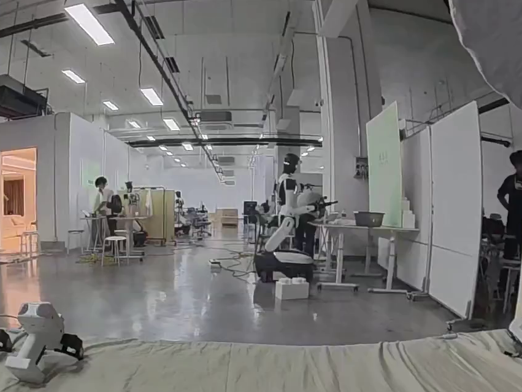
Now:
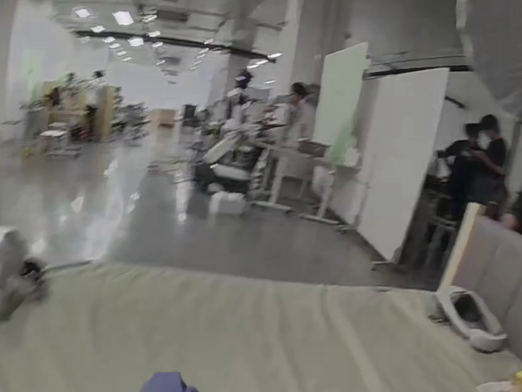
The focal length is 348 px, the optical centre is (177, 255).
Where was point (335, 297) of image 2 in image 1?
[396, 351]
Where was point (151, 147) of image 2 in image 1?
[216, 246]
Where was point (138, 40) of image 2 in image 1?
[189, 145]
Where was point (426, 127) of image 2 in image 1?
[470, 170]
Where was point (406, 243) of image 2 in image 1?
[477, 294]
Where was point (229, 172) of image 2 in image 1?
[291, 258]
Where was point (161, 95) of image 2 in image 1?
[221, 197]
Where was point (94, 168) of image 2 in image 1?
[161, 270]
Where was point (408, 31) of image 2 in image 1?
[438, 82]
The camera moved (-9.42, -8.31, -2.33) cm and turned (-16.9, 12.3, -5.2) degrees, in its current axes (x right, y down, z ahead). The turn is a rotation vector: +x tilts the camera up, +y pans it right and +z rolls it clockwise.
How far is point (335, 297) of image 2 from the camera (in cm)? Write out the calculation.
Same point in image 1: (396, 351)
Lens distortion: too large to triangulate
Depth by eye ≈ 95.5 cm
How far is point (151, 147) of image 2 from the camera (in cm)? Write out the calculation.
Same point in image 1: (216, 246)
Lens distortion: small
With the camera's turn undone = (216, 246) rotated by (16.9, -12.3, 5.2) degrees = (146, 140)
Shift in y = 140 - 147 = -7 px, too small to triangulate
Depth by eye ≈ 627.1 cm
